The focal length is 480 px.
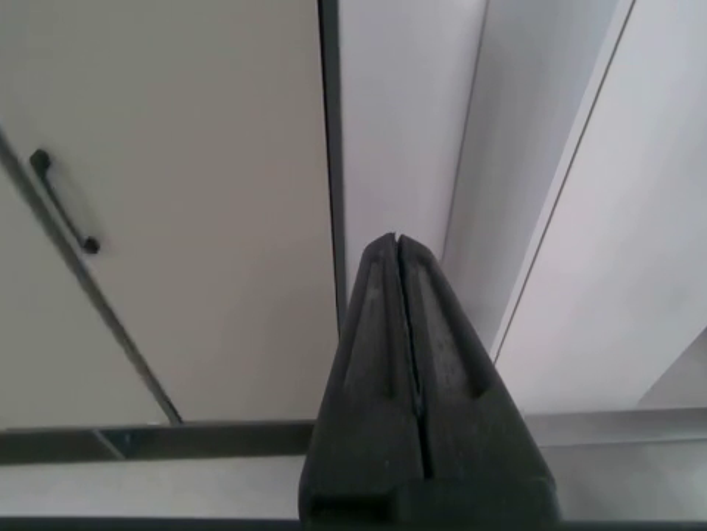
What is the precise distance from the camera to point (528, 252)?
1.468 ft

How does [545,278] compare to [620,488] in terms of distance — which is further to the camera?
[620,488]

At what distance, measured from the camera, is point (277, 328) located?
521 mm

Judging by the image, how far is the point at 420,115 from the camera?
651mm

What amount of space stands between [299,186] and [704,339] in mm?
792

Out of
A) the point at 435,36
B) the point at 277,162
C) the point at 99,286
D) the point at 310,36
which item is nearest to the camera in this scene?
the point at 310,36

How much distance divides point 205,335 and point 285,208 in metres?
0.215

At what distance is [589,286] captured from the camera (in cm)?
48.6

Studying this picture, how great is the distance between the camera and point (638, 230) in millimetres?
426

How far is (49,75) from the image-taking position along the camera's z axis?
1.023 ft

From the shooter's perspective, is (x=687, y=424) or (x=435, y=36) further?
(x=687, y=424)

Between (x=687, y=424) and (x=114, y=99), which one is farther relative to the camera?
(x=687, y=424)

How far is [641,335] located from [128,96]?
580 millimetres

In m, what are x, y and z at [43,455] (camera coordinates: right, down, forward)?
(-0.526, 0.321, 0.817)

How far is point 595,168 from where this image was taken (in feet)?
1.212

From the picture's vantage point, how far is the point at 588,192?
1.273 feet

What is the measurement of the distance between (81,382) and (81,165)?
0.361 meters

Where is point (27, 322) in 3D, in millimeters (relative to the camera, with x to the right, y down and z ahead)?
(-345, 60, 512)

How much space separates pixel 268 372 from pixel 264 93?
375 millimetres

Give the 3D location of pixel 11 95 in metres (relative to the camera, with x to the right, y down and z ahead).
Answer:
(-0.227, -0.113, 0.322)

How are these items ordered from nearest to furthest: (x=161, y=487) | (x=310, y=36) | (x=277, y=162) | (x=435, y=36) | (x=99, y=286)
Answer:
(x=310, y=36)
(x=277, y=162)
(x=99, y=286)
(x=435, y=36)
(x=161, y=487)

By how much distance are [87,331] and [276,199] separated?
0.960 feet

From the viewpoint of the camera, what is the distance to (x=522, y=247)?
456mm
